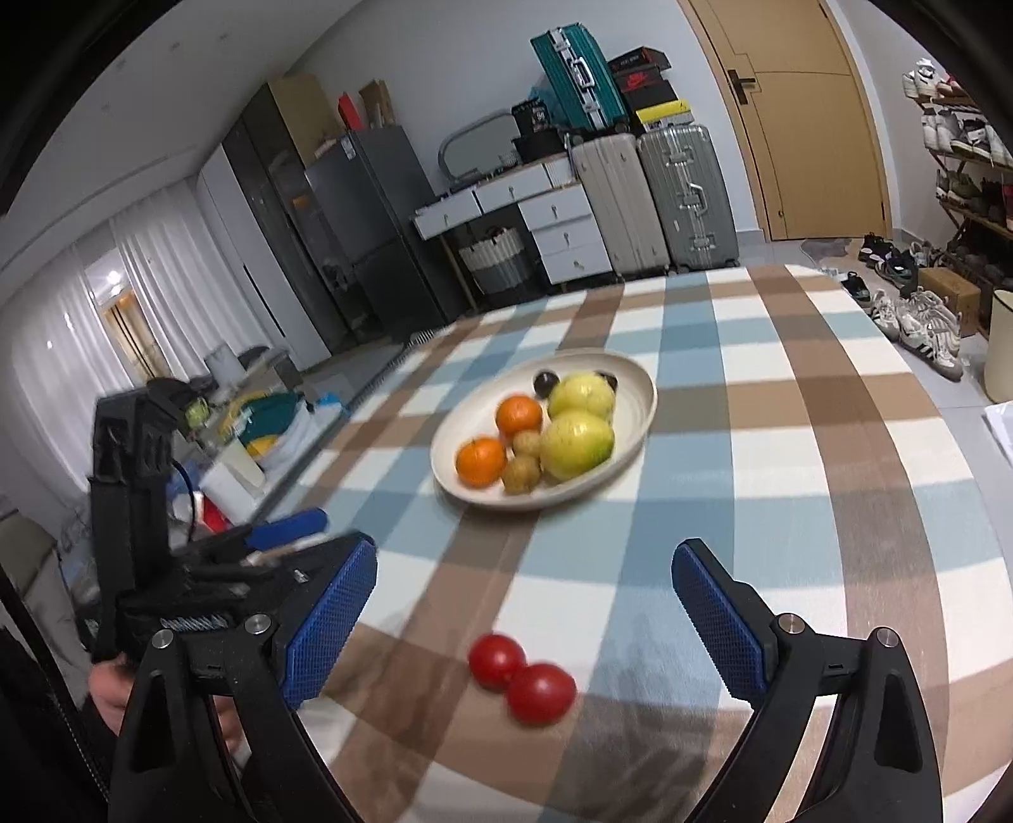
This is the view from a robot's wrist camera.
Ignore everything else; how wide is the orange seen at (480,461)? Answer in meters.
0.042
depth from camera for the plate
Answer in meters.
0.394
Find the true width of the yellow-green fruit seen at (578,441). Answer in meters.
0.053
